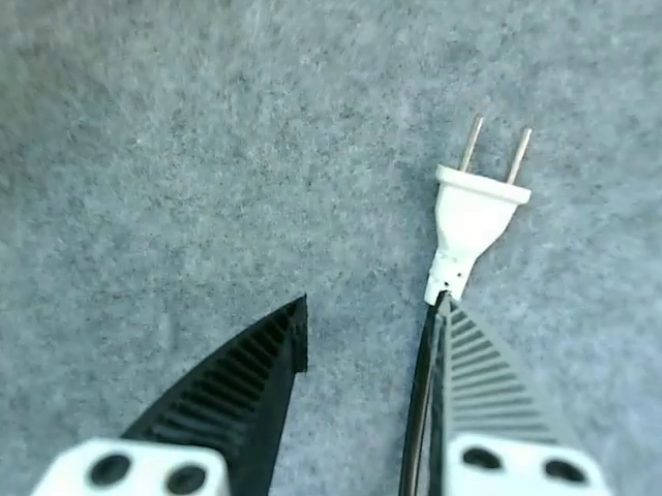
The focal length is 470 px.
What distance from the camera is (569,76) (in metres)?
0.124

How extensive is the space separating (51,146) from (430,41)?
125mm

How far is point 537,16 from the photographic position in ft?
0.409

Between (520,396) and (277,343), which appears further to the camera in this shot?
(277,343)

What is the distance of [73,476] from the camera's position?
0.230 feet

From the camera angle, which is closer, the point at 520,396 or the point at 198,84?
the point at 520,396

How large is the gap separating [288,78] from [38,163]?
0.294 feet

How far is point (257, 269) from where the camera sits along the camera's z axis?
0.145 metres

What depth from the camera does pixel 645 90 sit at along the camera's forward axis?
0.121 meters

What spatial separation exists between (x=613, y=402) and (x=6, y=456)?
203 millimetres

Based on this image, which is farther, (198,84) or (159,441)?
(198,84)

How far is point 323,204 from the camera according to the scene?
0.458 ft

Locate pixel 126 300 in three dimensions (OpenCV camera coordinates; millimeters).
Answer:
(-67, 17, 154)

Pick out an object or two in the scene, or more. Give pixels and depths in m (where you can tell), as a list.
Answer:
- two-prong plug (471,217): 0.120 m
- black cord (419,414)

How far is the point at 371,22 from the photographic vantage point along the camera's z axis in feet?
0.436

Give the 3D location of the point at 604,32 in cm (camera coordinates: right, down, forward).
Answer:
(7.1, -5.6, 12.2)

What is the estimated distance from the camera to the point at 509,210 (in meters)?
0.119

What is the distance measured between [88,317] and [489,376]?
0.130 metres
